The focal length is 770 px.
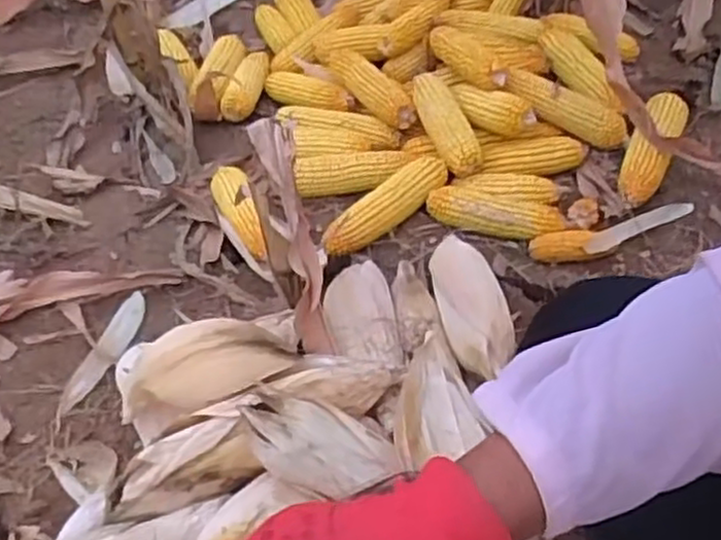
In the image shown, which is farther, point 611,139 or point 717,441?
point 611,139

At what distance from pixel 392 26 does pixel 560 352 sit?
1005mm

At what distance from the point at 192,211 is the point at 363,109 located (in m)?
0.32

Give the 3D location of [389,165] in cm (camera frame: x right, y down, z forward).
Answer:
(4.3, -15.5, 113.8)

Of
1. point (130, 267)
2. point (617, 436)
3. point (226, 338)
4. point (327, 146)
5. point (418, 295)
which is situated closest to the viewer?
point (617, 436)

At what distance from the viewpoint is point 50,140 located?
4.226 feet

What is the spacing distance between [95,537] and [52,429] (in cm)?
22.3

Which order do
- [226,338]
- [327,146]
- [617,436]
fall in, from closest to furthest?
[617,436] → [226,338] → [327,146]

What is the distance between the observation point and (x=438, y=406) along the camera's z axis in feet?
2.43

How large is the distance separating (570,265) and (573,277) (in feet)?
0.07

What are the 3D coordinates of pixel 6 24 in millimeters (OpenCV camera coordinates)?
(-740, -515, 1604)

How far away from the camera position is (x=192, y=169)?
1.18 meters

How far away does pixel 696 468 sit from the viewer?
375 mm

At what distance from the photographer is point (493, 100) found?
112.0 cm

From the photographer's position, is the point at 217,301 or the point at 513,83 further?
the point at 513,83

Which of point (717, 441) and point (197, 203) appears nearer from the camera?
point (717, 441)

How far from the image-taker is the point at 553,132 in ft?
3.71

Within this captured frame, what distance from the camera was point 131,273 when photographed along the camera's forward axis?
3.342 feet

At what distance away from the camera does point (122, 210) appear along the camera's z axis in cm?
117.1

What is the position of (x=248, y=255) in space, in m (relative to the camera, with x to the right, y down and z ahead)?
(-0.150, -0.019, 1.029)

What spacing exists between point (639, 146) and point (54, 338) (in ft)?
2.68

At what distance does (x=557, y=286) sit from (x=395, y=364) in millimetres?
296

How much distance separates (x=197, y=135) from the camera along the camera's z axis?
1265 millimetres
